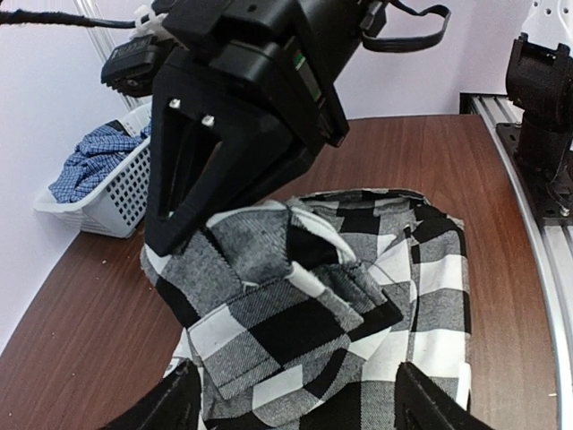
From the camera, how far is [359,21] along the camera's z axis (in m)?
0.105

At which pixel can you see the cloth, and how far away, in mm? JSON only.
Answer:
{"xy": [295, 313], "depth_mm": 113}

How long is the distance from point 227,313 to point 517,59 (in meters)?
0.332

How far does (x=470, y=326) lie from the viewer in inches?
7.23

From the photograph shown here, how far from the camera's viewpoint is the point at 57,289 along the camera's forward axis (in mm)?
381

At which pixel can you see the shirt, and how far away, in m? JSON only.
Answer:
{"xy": [295, 394], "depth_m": 0.170}

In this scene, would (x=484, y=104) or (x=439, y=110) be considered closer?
(x=484, y=104)

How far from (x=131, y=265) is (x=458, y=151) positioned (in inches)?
18.25

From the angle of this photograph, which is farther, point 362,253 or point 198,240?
point 362,253

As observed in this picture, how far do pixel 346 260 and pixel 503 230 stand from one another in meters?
0.227

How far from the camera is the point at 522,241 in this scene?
0.231 metres

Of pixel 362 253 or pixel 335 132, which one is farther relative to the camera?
pixel 362 253

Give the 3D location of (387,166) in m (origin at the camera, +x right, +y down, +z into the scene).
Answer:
(0.118, -0.074, 0.364)

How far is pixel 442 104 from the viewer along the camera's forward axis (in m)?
0.467

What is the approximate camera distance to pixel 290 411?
163 millimetres

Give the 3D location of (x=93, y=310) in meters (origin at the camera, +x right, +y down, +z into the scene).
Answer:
(-0.263, 0.112, 0.324)

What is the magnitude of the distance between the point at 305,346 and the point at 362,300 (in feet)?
0.100

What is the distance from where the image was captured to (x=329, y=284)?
116 mm

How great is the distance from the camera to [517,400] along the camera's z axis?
14.5cm
